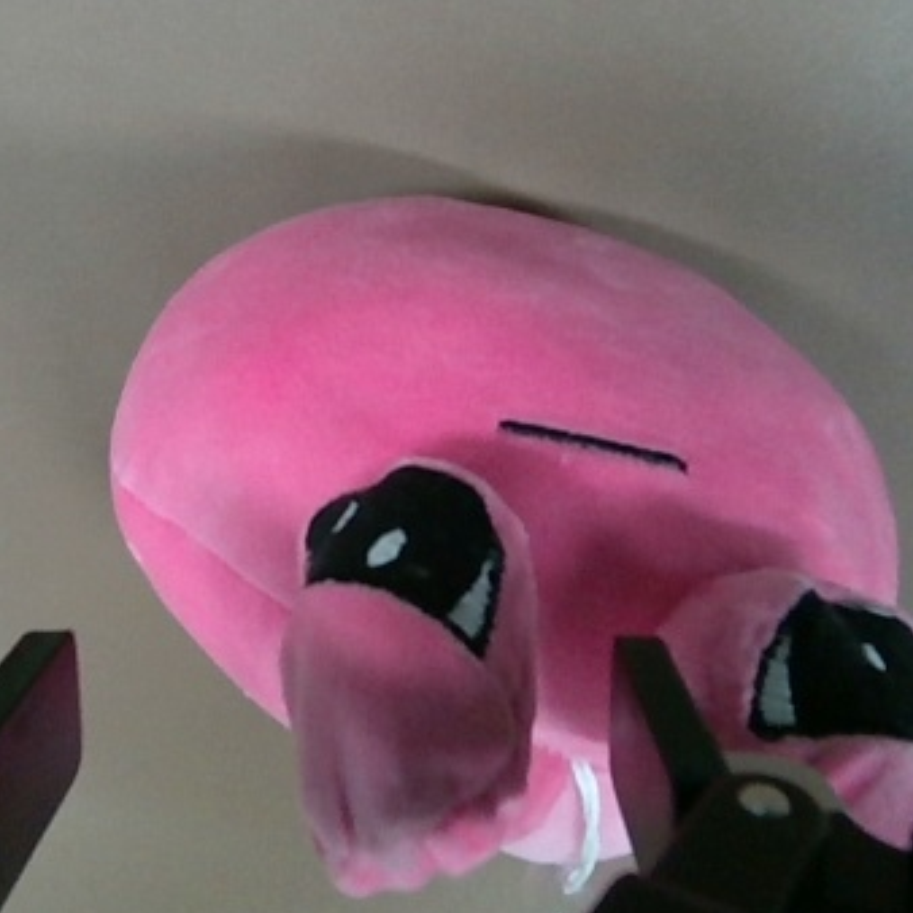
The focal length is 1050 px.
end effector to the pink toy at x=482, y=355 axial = 1.2in.
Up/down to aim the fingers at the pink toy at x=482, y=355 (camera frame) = Up.
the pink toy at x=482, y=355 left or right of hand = Right.
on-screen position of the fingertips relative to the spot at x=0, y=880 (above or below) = Above.
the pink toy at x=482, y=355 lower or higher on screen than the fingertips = Higher.
